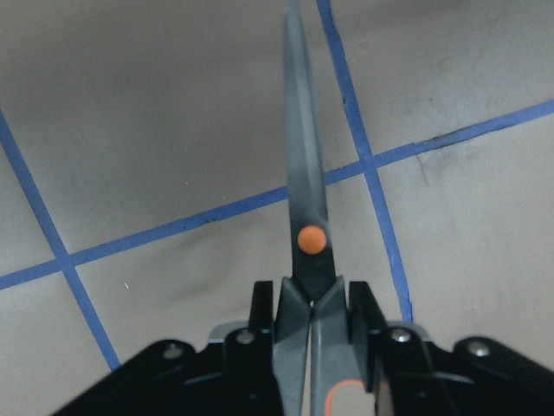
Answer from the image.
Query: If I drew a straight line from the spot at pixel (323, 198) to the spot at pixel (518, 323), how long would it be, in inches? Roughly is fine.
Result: My estimate is 11 in.
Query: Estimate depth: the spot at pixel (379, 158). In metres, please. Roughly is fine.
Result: Estimated at 0.30 m.
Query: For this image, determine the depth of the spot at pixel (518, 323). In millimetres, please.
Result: It's roughly 343 mm from the lens.
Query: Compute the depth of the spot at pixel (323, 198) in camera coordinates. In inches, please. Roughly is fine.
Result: That's 6 in.
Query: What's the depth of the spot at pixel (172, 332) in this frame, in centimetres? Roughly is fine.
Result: It's about 32 cm away.
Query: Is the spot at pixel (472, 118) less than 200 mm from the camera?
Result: No.
